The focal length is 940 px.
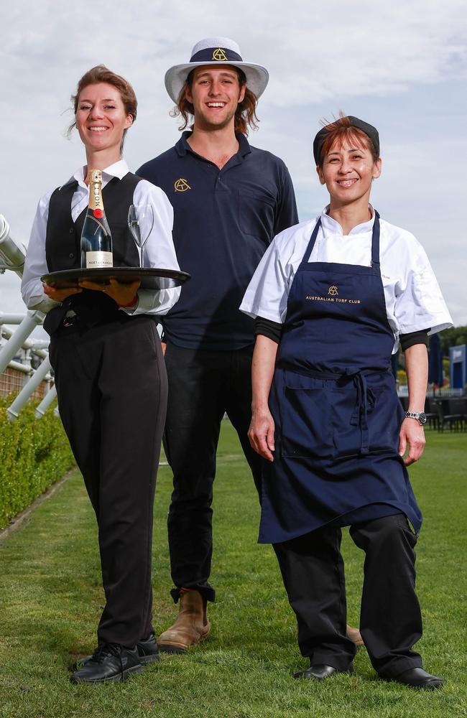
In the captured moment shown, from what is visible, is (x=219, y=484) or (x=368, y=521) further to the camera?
(x=219, y=484)

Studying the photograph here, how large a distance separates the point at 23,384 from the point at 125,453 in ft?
33.8

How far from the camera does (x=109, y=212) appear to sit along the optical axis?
361 centimetres

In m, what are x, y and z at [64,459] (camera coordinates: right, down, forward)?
(-2.60, 1.55, 14.48)

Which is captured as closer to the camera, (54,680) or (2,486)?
(54,680)

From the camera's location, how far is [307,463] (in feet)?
12.1

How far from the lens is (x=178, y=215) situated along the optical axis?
436 centimetres

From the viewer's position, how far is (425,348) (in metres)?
3.78

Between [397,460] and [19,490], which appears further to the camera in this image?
[19,490]

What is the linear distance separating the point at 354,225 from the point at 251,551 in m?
4.04

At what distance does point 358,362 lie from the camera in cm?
369

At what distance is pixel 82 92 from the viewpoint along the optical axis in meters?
3.74

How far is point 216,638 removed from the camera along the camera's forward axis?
449 cm

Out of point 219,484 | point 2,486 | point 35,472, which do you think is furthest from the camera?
point 219,484

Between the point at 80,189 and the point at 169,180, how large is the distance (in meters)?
0.77

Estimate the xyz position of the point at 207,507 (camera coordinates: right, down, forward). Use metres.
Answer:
(-0.13, 0.71, 4.49)

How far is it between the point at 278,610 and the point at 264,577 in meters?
1.08

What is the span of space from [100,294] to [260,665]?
165 cm

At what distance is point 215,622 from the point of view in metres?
4.89

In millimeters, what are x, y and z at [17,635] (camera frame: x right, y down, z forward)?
(-1028, 1319, 4488)

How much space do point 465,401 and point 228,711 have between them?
27.6 m

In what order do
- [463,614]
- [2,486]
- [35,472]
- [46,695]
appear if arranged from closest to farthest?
1. [46,695]
2. [463,614]
3. [2,486]
4. [35,472]

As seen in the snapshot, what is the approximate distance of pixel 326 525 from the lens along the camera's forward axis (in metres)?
3.71
